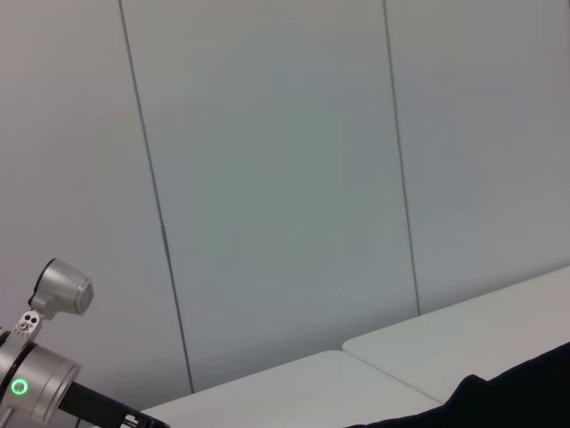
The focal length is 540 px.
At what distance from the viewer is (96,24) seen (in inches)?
27.12

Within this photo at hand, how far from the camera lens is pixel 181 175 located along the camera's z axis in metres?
0.750

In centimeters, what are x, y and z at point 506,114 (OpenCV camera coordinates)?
(37.6, -17.6, 94.8)

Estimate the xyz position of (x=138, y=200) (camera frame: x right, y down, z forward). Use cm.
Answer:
(-20.6, -2.1, 73.3)

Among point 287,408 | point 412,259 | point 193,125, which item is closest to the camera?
point 287,408

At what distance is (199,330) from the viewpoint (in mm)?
786

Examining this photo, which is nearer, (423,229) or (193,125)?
(193,125)

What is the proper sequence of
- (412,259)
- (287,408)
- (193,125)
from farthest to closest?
(412,259) > (193,125) > (287,408)

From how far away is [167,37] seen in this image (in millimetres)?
722

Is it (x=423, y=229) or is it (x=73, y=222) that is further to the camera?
(x=423, y=229)

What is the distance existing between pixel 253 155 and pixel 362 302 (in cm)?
30.3

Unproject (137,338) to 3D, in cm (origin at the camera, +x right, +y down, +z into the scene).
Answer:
(-21.2, 17.0, 75.4)

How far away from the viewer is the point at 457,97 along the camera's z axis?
35.64 inches

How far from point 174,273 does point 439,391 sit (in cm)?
38.2

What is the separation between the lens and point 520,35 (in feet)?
3.081

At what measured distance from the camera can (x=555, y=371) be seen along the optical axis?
0.620m

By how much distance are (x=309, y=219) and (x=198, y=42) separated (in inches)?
11.88

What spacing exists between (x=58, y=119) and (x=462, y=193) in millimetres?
644

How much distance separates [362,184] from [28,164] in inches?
18.80

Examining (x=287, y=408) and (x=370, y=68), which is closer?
(x=287, y=408)

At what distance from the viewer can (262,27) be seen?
30.24 inches

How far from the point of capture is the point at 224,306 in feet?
2.611

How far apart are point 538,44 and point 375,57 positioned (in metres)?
0.329
